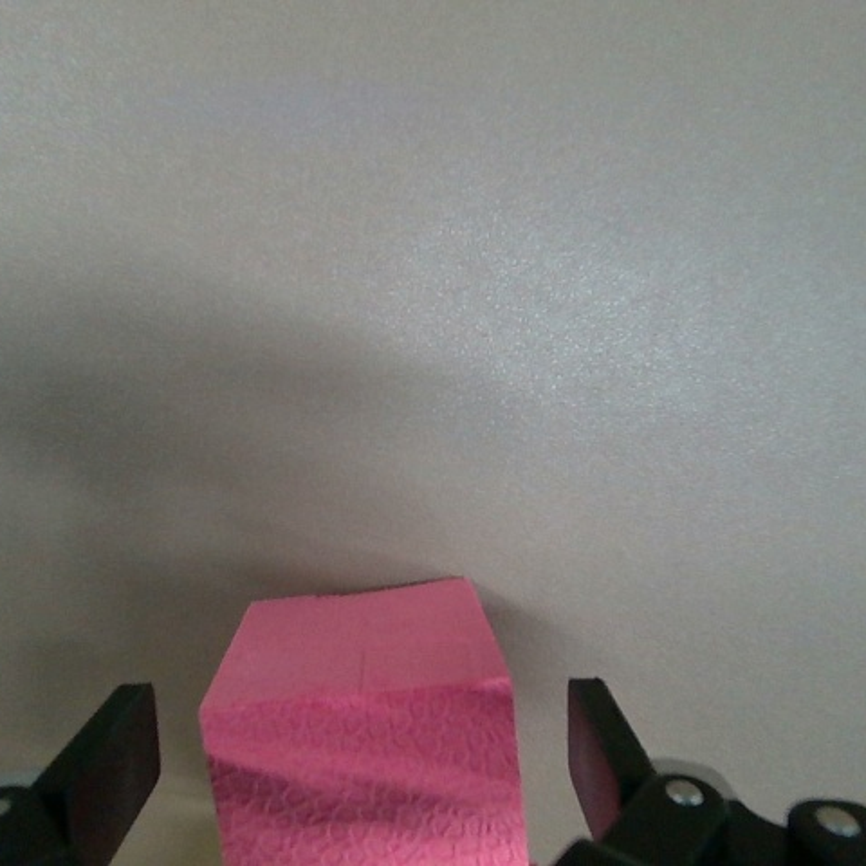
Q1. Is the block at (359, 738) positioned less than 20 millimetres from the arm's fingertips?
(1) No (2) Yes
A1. (1) No

